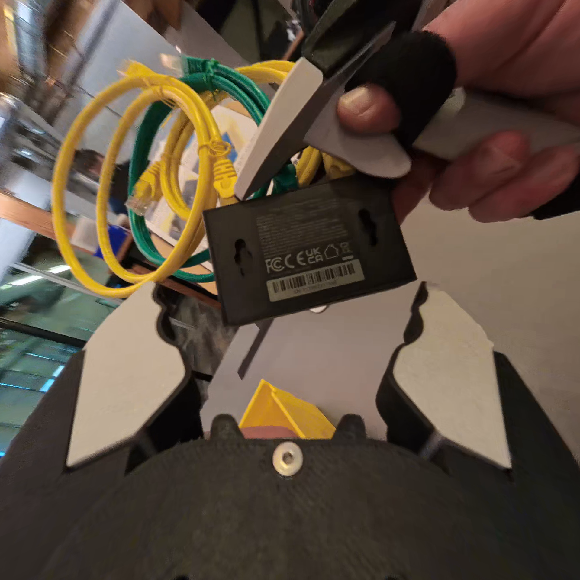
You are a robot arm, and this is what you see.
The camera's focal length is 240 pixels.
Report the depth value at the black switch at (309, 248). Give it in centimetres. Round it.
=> approx. 10cm
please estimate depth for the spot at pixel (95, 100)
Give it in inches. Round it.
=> approx. 6in
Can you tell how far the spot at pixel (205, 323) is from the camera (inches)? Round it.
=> approx. 150in
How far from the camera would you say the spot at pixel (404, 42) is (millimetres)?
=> approx. 83mm
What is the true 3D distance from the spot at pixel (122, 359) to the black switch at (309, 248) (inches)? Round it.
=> approx. 3in
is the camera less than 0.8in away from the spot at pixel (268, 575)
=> nope
